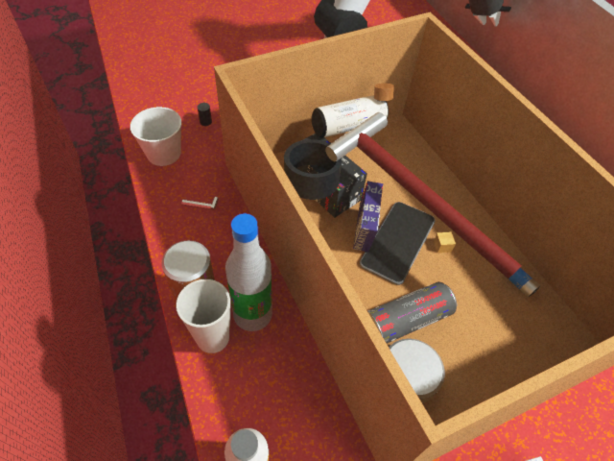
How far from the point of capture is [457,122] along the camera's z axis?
879 millimetres

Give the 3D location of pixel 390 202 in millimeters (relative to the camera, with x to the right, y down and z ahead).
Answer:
(151, -51, 889)

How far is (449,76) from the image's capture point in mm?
856

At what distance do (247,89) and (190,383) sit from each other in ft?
1.538

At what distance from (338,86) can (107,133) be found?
165.2cm

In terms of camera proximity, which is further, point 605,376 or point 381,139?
point 381,139

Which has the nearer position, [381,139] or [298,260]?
[298,260]

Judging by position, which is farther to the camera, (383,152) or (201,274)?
(383,152)

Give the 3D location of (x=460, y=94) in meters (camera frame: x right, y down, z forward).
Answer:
(0.262, -0.233, 0.847)

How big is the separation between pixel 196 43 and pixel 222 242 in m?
0.586

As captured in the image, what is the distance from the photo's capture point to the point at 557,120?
101.2 centimetres

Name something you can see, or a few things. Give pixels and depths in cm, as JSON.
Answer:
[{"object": "phone", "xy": [397, 243], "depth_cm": 82.6}, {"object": "bottle", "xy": [247, 447], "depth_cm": 52.9}, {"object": "box", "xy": [368, 216], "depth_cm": 76.2}]

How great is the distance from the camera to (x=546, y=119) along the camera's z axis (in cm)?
71.0

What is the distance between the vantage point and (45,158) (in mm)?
1463

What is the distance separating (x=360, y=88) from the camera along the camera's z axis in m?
0.916

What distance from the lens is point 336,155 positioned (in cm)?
75.1

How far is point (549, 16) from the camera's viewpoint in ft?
3.153

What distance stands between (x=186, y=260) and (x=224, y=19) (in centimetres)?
80.4
